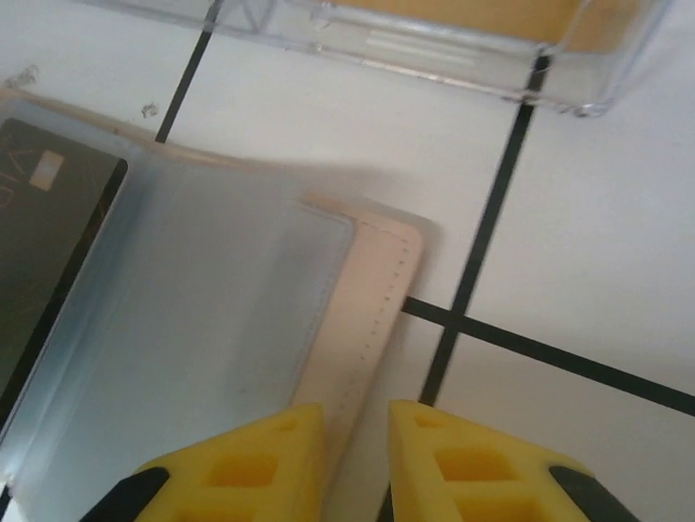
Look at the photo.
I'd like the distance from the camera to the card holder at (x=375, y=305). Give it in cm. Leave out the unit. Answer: 10.0
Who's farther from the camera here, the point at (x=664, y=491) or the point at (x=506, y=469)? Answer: point at (x=664, y=491)
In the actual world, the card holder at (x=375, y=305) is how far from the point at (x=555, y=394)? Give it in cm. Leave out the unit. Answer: 4.4
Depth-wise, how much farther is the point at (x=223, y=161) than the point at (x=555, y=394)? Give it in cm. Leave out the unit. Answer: 3.0
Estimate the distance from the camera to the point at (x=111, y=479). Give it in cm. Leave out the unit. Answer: 10.5
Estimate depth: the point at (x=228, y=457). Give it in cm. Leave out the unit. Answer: 7.0
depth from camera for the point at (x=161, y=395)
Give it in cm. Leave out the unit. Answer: 10.6
